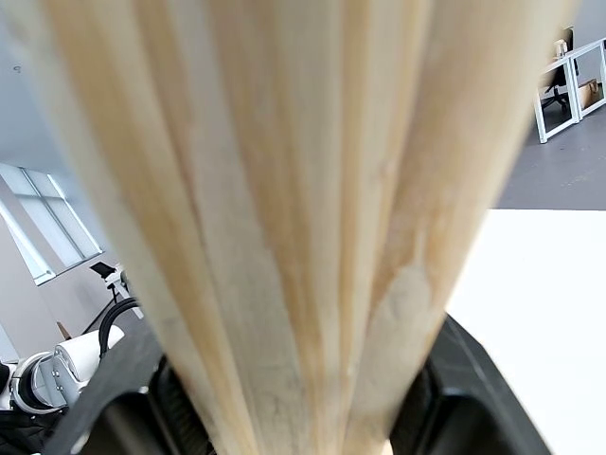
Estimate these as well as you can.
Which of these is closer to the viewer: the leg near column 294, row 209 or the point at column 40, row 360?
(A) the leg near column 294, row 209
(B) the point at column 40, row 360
A

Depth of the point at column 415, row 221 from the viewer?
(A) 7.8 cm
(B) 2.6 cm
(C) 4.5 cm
C

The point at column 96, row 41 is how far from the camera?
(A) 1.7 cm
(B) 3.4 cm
B

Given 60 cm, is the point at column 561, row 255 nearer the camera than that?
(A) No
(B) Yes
B

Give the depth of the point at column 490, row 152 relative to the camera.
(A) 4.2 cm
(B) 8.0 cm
A

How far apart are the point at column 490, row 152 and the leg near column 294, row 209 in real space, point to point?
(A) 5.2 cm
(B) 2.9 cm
B

